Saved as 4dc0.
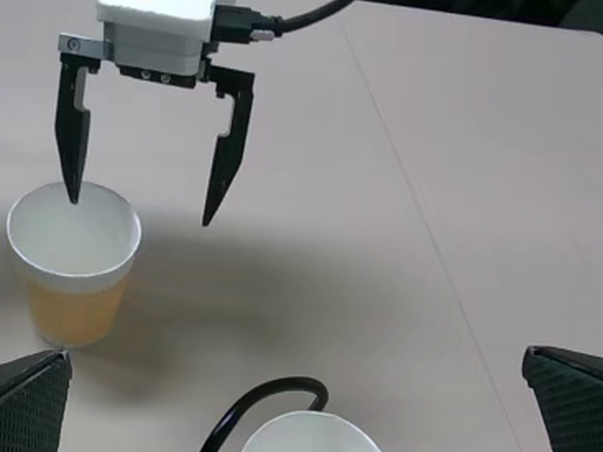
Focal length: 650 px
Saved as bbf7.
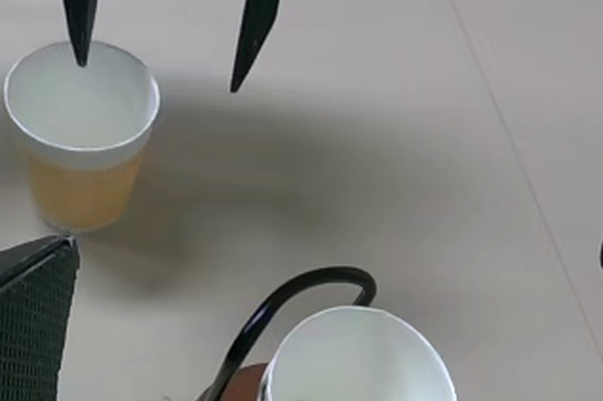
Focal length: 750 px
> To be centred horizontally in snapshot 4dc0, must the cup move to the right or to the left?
Right
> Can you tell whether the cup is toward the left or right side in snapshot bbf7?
Left
